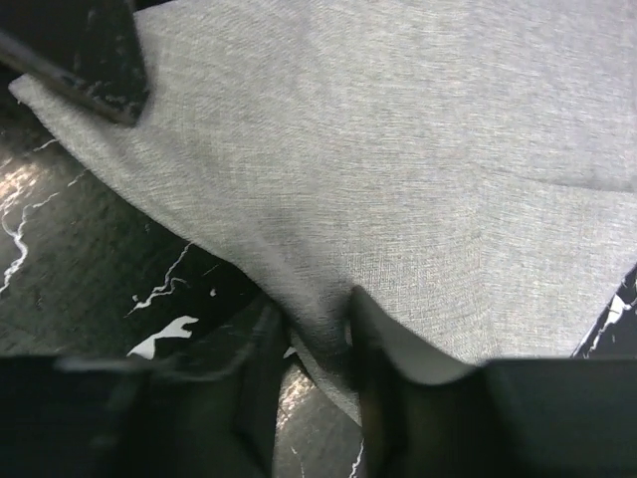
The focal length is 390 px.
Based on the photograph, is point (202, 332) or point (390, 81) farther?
point (390, 81)

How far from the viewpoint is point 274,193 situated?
5.49 inches

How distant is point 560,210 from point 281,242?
15.2 cm

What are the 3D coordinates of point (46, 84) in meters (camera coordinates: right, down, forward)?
(-0.061, -0.035, 0.086)

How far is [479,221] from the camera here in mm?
179

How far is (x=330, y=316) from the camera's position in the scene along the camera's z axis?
142mm

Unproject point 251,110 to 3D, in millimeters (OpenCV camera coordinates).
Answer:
(-25, -47, 136)

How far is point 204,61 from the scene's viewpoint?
131mm

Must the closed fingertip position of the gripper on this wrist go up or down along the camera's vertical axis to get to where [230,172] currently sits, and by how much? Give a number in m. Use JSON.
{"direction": "up", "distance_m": 0.043}

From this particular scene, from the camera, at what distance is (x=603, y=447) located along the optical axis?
30mm

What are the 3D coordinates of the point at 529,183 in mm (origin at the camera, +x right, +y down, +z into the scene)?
(104, -30, 194)

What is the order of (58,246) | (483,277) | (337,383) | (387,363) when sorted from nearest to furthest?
(387,363) < (58,246) < (337,383) < (483,277)

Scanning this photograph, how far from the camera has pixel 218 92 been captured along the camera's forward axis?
13.2 centimetres

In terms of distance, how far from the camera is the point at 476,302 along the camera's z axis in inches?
6.94

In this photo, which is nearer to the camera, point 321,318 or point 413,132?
point 321,318

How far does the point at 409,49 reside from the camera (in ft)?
0.548

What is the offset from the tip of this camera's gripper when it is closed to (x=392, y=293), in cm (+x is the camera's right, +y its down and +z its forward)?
(3.0, 0.1, 0.9)

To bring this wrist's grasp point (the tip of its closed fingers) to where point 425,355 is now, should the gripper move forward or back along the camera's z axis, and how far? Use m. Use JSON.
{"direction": "back", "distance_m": 0.067}

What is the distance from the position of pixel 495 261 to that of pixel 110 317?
0.162 meters

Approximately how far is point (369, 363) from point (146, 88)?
9.5 centimetres

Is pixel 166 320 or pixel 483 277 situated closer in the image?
pixel 166 320

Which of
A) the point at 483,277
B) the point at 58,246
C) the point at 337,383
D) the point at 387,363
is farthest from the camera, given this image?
the point at 483,277

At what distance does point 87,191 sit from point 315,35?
0.327 feet

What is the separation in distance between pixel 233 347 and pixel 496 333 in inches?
5.50

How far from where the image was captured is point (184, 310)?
139mm

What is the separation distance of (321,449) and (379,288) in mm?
72

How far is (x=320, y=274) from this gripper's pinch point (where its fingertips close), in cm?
0.9
